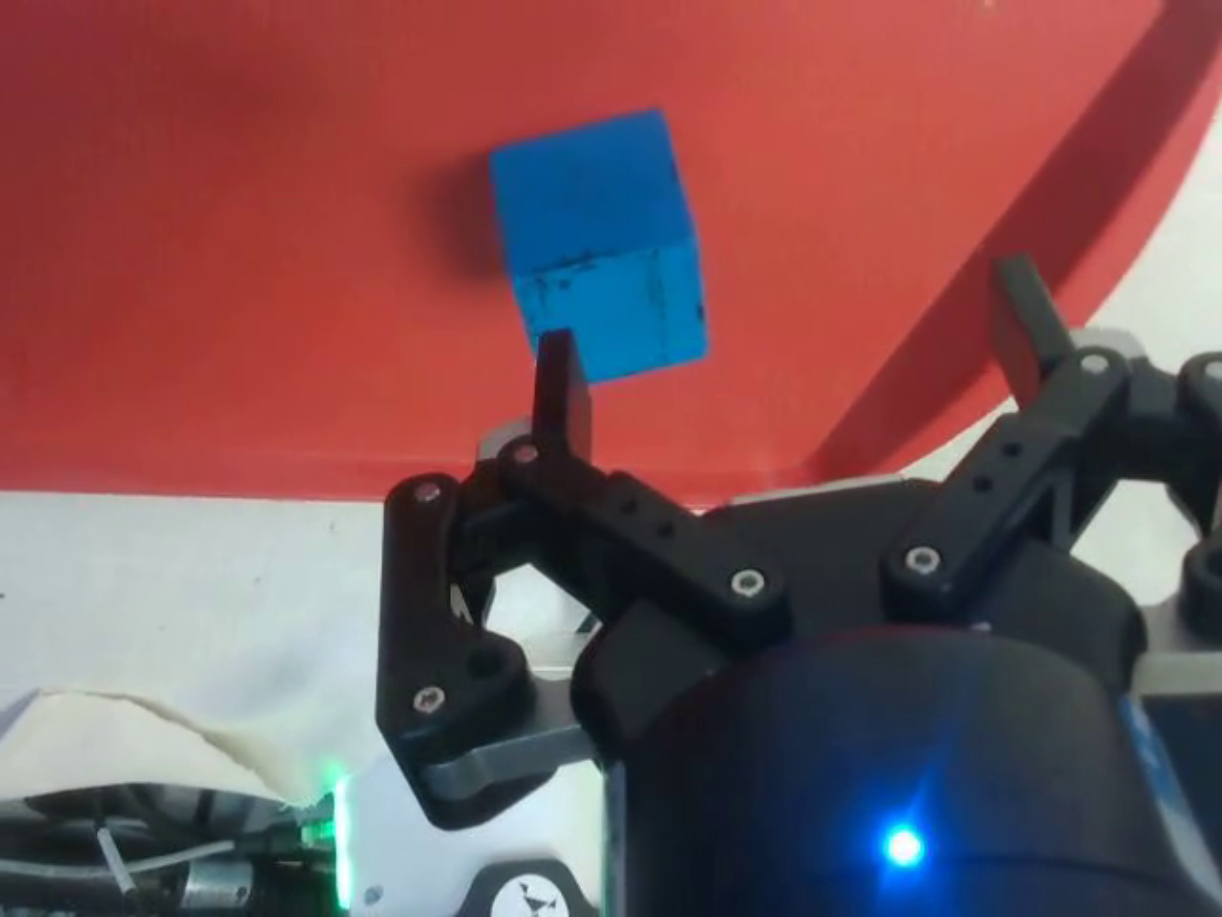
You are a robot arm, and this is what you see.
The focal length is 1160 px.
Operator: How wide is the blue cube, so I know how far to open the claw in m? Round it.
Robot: About 0.05 m
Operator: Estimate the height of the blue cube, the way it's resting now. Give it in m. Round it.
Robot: About 0.06 m
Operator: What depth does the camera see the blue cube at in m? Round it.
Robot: About 0.29 m
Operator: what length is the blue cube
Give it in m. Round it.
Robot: About 0.07 m
